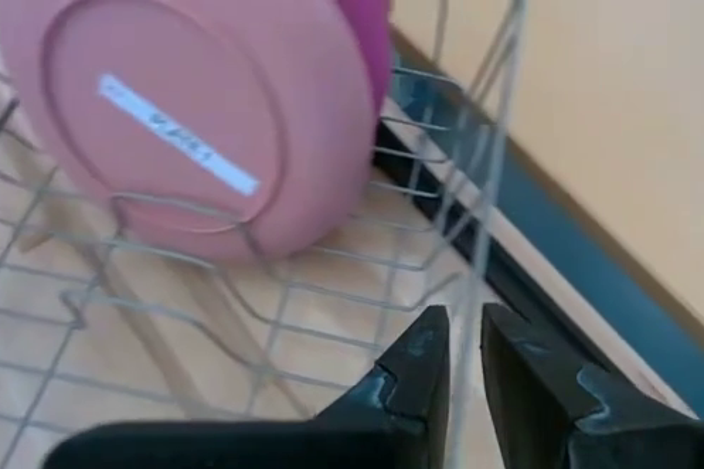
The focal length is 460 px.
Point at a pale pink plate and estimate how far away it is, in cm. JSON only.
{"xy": [196, 98], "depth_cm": 21.0}
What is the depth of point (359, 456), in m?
0.034
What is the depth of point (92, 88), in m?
0.216
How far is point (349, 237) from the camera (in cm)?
32.3
